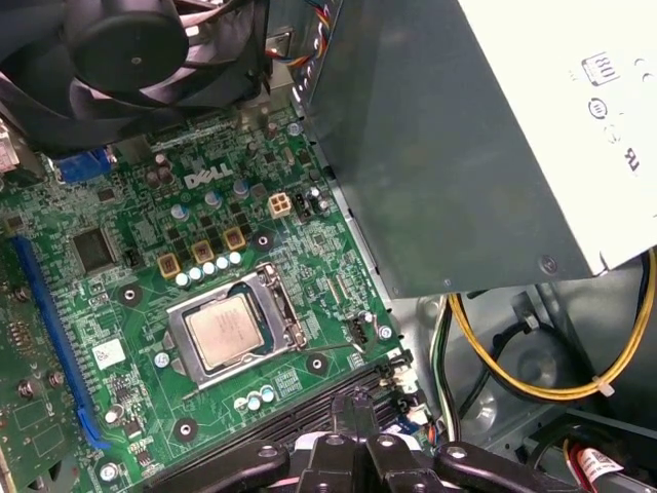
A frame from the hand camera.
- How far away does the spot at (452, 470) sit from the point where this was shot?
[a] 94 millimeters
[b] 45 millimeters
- a
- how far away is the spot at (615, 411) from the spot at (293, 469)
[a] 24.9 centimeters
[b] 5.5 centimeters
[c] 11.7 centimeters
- a
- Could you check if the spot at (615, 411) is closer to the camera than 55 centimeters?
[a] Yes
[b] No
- a
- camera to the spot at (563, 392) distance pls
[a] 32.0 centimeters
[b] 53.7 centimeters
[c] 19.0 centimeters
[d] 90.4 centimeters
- c
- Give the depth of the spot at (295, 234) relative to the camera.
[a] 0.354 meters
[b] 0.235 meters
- b
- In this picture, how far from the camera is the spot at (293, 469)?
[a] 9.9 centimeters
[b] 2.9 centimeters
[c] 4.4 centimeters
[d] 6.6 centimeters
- a
